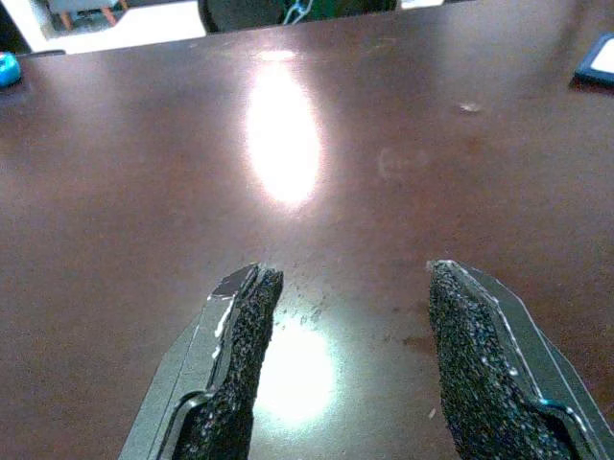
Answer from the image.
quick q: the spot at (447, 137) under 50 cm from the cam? yes
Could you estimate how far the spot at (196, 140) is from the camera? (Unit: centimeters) 36.8 cm
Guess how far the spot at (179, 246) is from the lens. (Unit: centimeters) 26.9 cm
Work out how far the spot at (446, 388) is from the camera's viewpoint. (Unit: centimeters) 9.1 cm
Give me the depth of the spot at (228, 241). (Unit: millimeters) 268 mm
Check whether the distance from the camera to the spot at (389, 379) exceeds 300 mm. no
